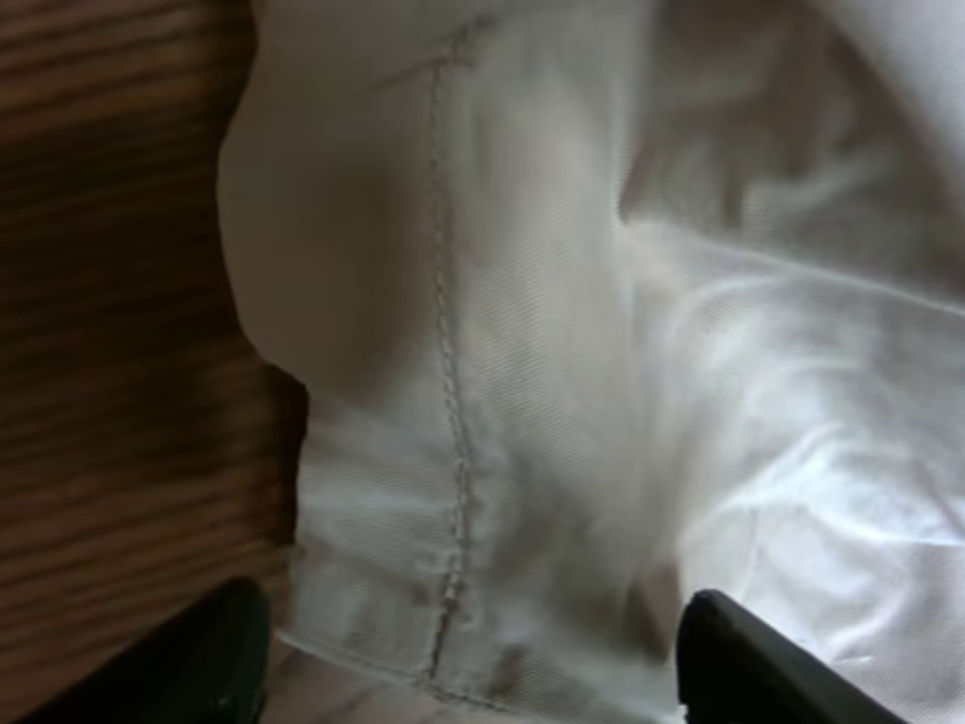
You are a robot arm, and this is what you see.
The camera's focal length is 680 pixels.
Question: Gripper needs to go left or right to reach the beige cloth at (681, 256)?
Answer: For the beige cloth at (681, 256), it's right.

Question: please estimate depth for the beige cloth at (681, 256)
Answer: It's roughly 11.2 centimetres from the lens.

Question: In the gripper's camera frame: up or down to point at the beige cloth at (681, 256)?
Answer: Needs to go up.

